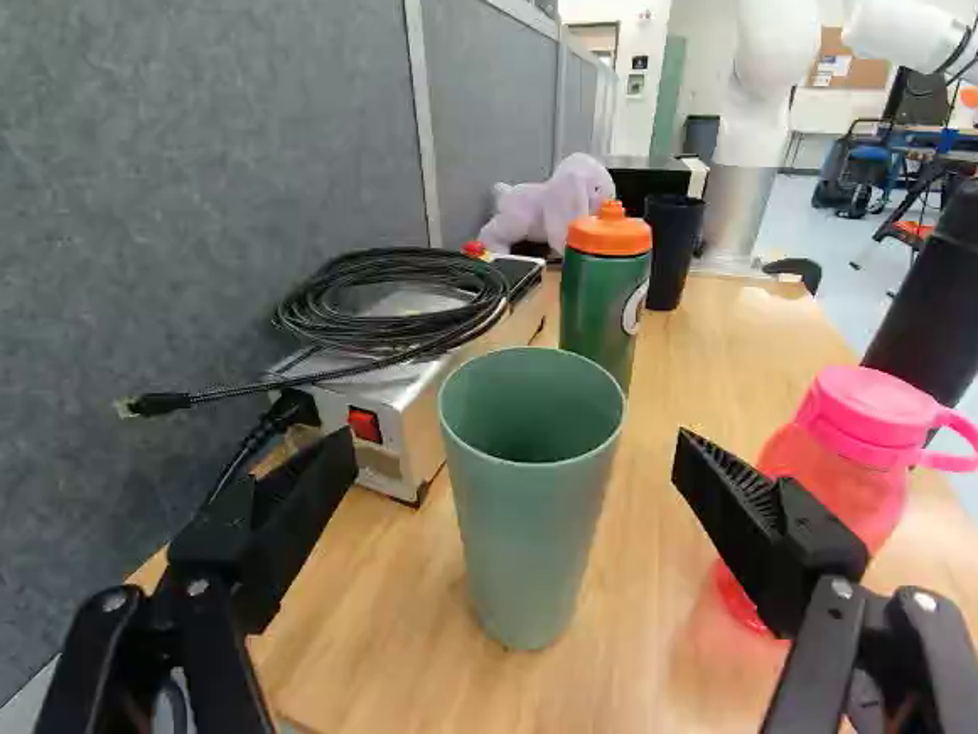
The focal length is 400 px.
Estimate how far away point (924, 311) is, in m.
0.304
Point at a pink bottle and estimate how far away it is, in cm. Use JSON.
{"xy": [850, 446], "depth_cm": 18.1}
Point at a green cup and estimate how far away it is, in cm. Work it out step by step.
Pixel: (531, 414)
Edge pixels: (521, 348), (568, 621)
Span in the image = √((568 - 521)² + (621 - 348)²) = 277 px
True span ≈ 16.1 cm
Distance from the camera = focal length × true span / span in the image = 400 × 16.1 / 277 = 23.2 cm
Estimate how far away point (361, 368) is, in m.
0.295
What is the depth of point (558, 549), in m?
0.183
